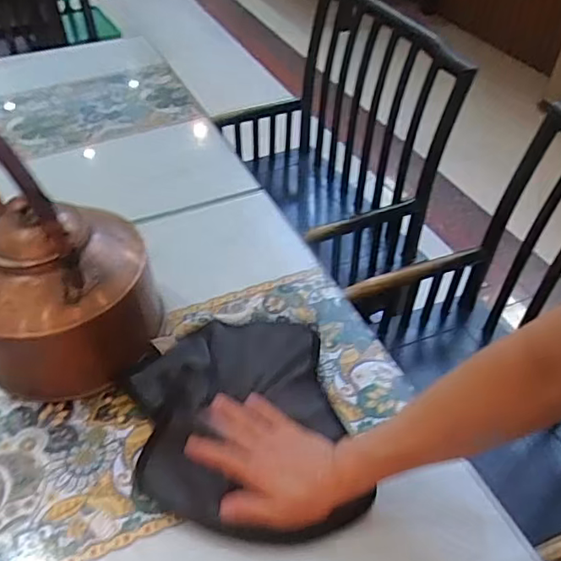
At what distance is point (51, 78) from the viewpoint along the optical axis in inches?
49.40

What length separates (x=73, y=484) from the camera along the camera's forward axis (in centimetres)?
52.8

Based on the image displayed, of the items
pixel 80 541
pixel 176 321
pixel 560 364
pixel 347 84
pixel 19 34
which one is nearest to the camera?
pixel 560 364

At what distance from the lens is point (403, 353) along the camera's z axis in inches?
43.58

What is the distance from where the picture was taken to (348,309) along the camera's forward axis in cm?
69.8

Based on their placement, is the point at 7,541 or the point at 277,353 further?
the point at 277,353

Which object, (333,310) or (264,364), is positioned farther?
(333,310)

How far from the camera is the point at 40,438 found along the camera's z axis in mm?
564

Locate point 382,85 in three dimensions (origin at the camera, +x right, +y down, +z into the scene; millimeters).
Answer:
(229, -435, 1265)

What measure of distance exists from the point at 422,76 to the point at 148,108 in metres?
0.55

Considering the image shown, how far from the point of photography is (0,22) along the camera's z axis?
7.987ft

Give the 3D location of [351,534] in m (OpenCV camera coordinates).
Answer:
(0.065, 0.236, 0.493)

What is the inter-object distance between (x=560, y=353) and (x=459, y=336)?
0.78 meters

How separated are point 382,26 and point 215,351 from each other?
0.93 metres

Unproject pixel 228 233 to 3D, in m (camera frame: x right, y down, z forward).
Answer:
(-0.075, -0.067, 0.805)

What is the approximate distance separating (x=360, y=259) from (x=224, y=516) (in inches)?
32.59

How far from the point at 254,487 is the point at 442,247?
1793mm

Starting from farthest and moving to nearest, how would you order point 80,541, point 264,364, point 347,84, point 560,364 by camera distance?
point 347,84
point 264,364
point 80,541
point 560,364

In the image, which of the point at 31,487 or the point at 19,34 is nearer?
the point at 31,487

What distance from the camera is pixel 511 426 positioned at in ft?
1.37

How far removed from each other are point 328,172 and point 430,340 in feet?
2.07

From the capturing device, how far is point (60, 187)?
37.72 inches

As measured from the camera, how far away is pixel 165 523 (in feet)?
1.64
